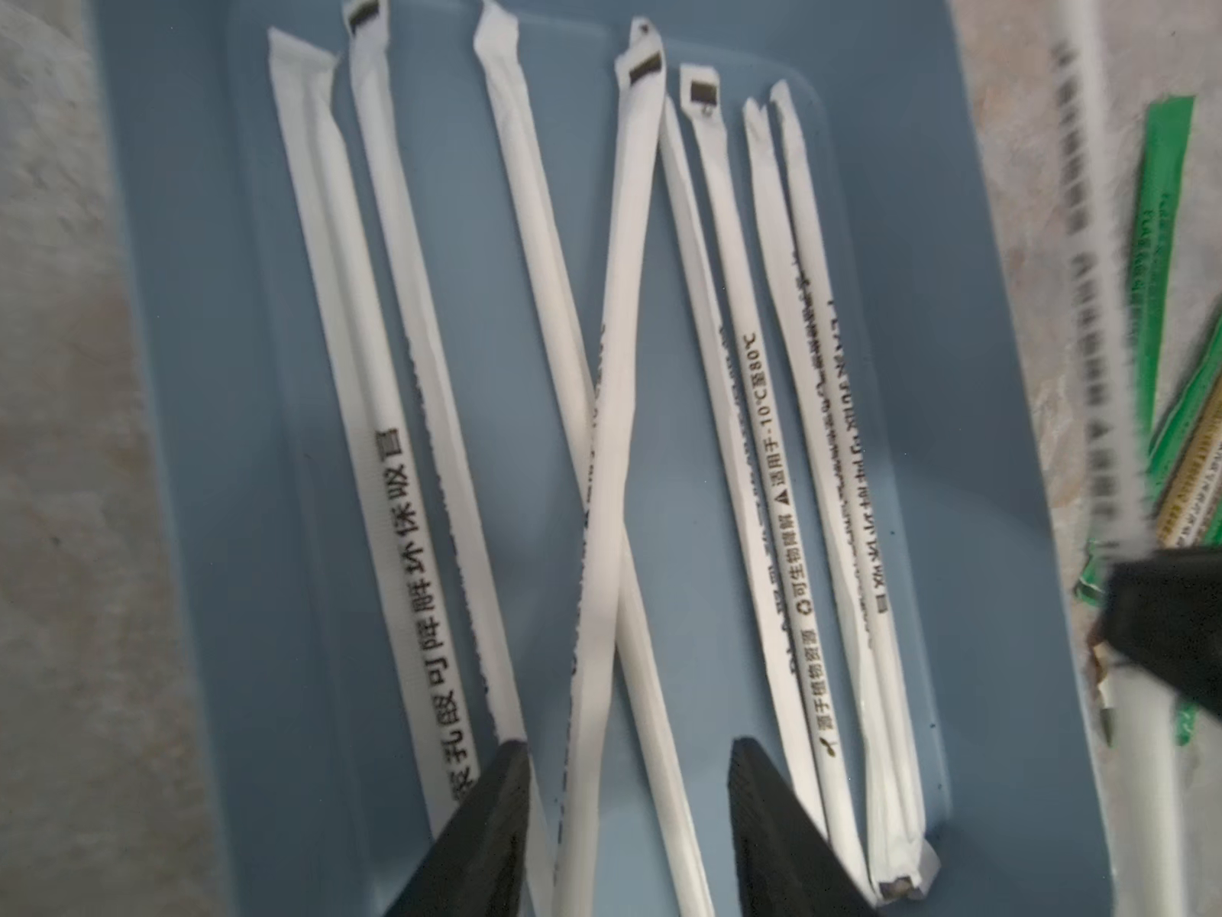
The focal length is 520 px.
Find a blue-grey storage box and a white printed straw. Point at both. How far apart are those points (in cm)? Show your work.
Blue-grey storage box: at (945, 409), depth ≈ 15.3 cm
White printed straw: at (396, 520), depth ≈ 10.5 cm
Difference across the image ≈ 14.3 cm
Depth difference = 15.3 − 10.5 = 4.8 cm
Total distance = √(difference across the image² + depth difference²) = √(14.3² + 4.8²) = 15.1 cm
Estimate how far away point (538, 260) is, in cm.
11.8
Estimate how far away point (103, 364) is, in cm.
9.5
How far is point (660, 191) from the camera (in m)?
0.14
